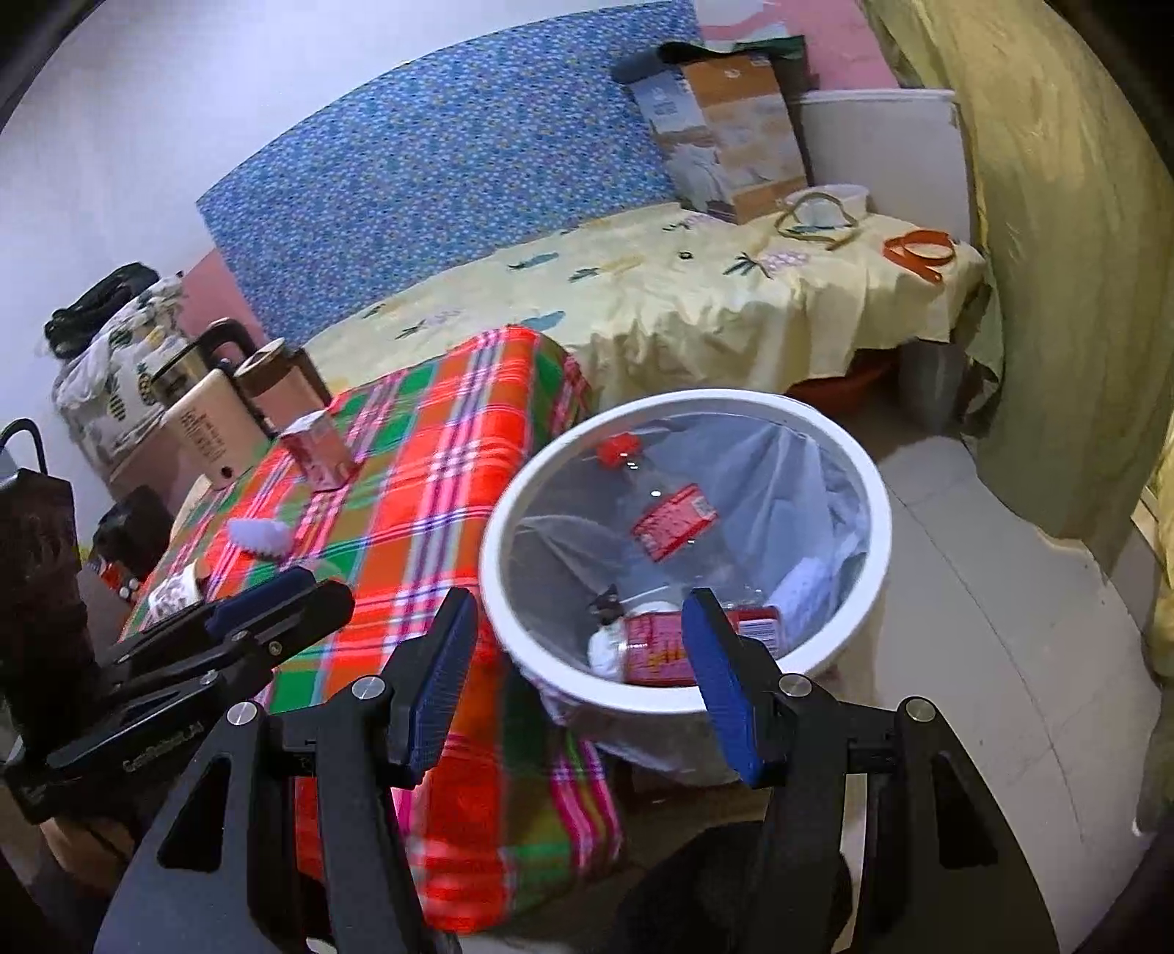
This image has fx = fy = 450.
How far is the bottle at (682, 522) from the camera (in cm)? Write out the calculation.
Actual size ≈ 5.6 cm
Edges: (644, 551), (709, 503)
Size in the image = sqrt((709 - 644)^2 + (551 - 503)^2) = 81 px
Distance from the camera = focal length * actual size / size in the image = 450 * 5.6 / 81 = 31.1 cm
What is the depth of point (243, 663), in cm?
10.7
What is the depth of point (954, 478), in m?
0.73
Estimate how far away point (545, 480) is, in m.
0.33
